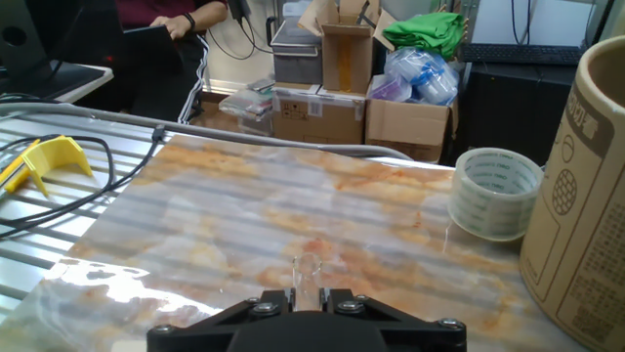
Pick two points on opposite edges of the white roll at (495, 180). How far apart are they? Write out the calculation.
Actual span ~ 10.9 cm
Edges: (478, 236), (505, 150)
Span in the image = sqrt((505 - 478)**2 + (236 - 150)**2) = 90 px
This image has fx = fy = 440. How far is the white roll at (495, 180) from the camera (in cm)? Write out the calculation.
Depth = focal length * actual span / span in the image = 440 * 10.9 / 90 = 53.3 cm
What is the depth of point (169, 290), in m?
0.441
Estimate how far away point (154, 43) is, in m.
1.198
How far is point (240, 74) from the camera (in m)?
2.307
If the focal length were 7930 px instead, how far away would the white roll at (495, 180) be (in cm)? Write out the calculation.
Depth = focal length * actual span / span in the image = 7930 * 10.9 / 90 = 960.4 cm
